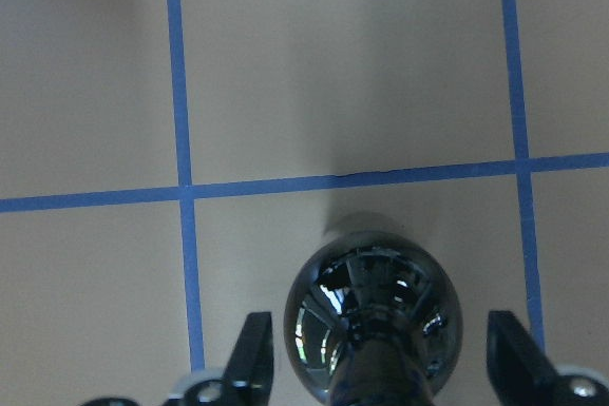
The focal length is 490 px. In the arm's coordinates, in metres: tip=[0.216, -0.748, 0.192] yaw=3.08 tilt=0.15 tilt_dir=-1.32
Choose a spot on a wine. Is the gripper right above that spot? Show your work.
Wine: at (373, 310)
Going straight down, the gripper lands at: (376, 313)
Gap right in the image ~ -0.001 m
Gap up in the image ~ 0.001 m
Image right, in the arm's axes = (cos(yaw), sin(yaw)) = (cos(3.08), sin(3.08)) = (-0.998, 0.062)
Image up, in the arm's axes = (-sin(yaw), cos(yaw)) = (-0.062, -0.998)
Move = gap right * image right + gap up * image up = -0.001 * (-0.998, 0.062) + 0.001 * (-0.062, -0.998) = (0.001, -0.001) m
New position = tip + move = (0.216, -0.748) + (0.001, -0.001) = (0.217, -0.749) m
Length of the move = sqrt(0.001**2 + (-0.001)**2) = 0.001 m
Lined up (within 0.02 m)? 0.001 < 0.02, so yes
